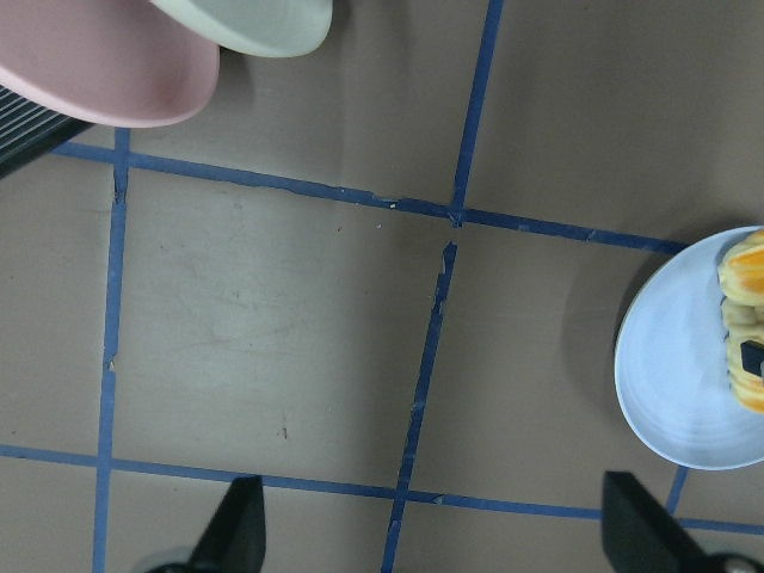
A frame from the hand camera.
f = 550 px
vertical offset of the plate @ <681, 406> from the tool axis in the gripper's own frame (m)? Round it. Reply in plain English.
Move 0.07 m down.
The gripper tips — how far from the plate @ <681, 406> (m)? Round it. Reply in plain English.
0.38 m, roughly.
